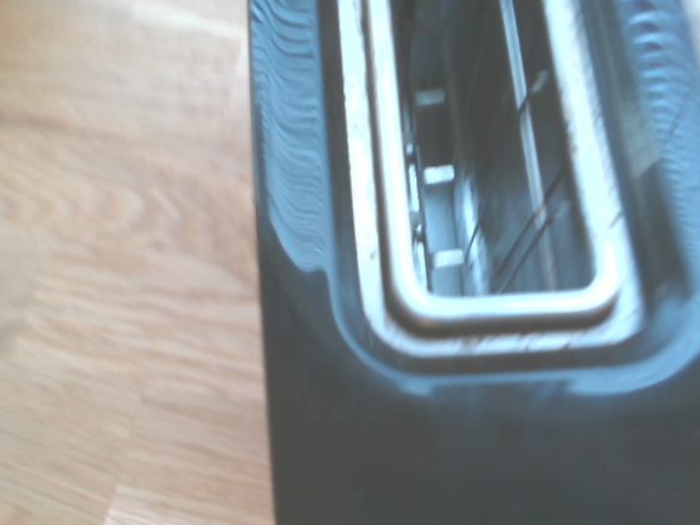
How far is the spot at (599, 423) from where the picture was taken? In cm, please. Format: JSON

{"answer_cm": 10.2}

How far is the spot at (630, 365) from where the picture was taken? In cm, please. Format: JSON

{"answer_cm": 10.7}

How far is the spot at (132, 184) from where the picture was taken? In cm, please. Format: JSON

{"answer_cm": 27.5}

